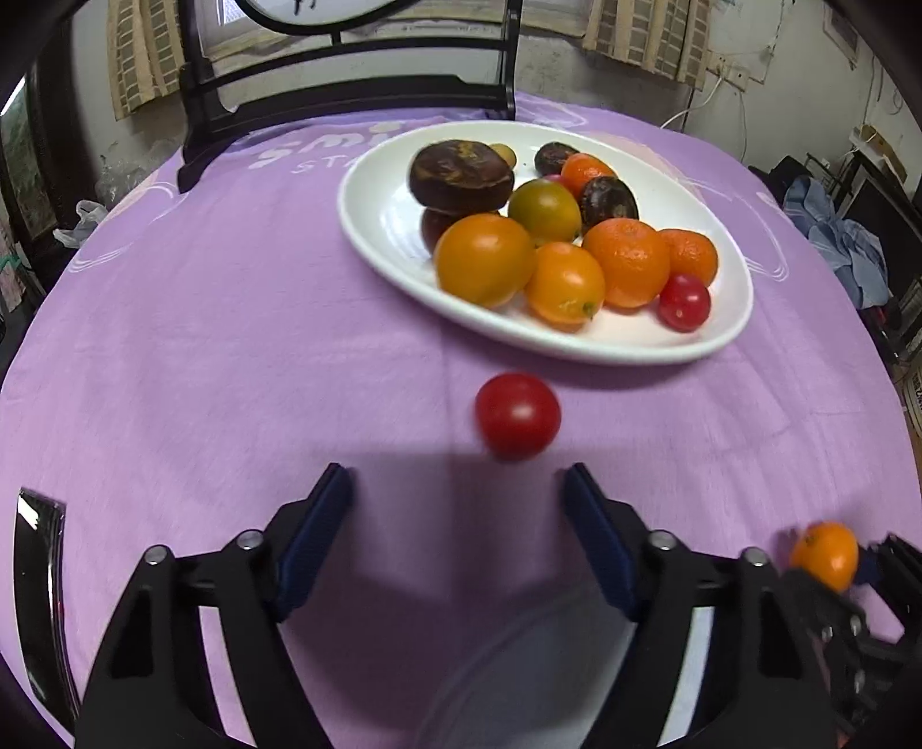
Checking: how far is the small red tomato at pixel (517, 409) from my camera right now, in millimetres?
I'd estimate 111 millimetres.

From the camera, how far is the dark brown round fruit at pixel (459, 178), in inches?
4.6 inches from the camera.

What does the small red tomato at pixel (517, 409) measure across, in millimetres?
Just about 27 millimetres.

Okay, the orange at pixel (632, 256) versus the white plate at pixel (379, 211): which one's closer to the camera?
The orange is closer.

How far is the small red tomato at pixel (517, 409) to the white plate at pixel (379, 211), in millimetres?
About 143 millimetres apart.

